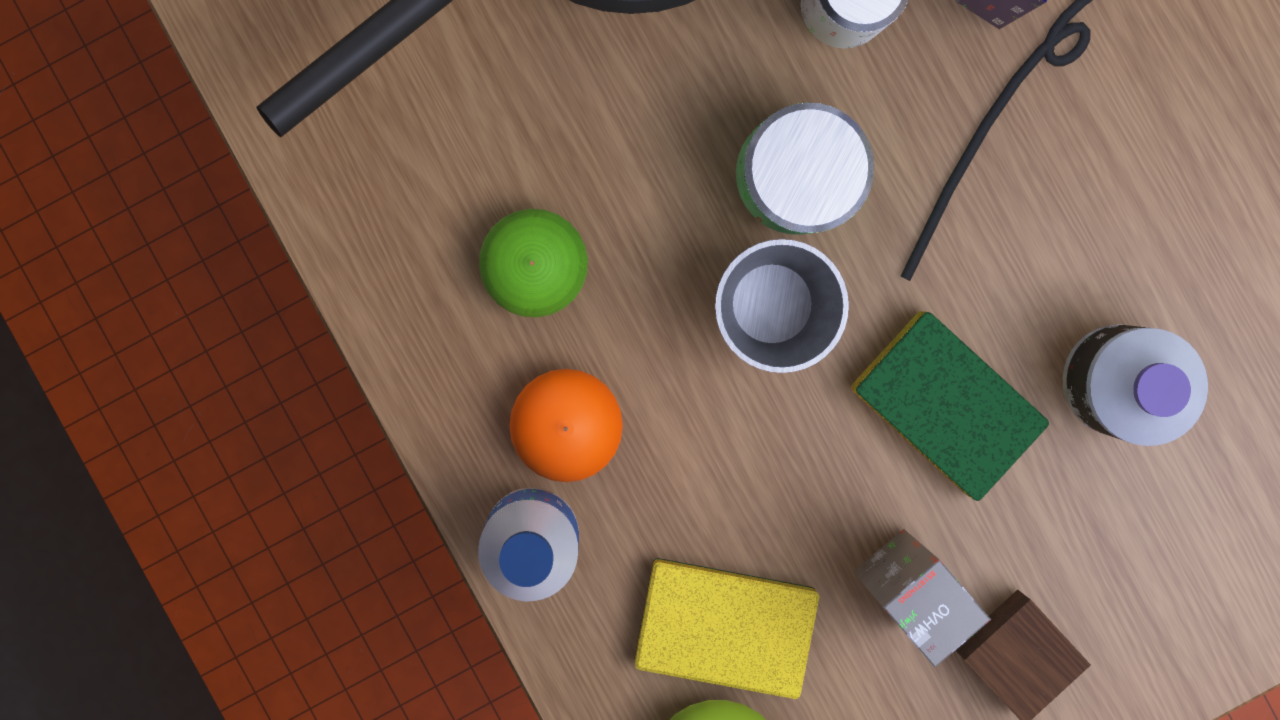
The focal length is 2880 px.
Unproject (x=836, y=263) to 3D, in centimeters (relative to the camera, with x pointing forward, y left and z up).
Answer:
(175.1, -11.9, 5.9)

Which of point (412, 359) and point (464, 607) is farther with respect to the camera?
point (464, 607)

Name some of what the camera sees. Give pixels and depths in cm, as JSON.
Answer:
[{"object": "bottle", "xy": [1135, 384], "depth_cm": 162.1}, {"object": "can", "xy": [805, 169], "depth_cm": 163.9}]

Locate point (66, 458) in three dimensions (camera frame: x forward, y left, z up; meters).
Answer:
(2.423, 0.482, -0.083)

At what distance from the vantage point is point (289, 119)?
5.255ft

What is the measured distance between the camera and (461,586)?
248.9 centimetres

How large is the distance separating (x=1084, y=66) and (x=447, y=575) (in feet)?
3.058

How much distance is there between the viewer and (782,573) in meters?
1.757

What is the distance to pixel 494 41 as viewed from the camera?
174.3cm

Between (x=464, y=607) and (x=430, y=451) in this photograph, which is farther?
(x=464, y=607)

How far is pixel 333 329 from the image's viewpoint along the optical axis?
1.747 m

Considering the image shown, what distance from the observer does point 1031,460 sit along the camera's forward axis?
5.764 feet

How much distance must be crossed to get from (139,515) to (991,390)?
3.301 feet

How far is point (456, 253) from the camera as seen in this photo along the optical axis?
1.747 meters

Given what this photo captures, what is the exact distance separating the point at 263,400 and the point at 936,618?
1.033 meters

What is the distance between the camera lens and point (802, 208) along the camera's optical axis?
163.9 cm

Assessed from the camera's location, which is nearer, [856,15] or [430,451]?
[856,15]

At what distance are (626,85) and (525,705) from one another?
885 mm
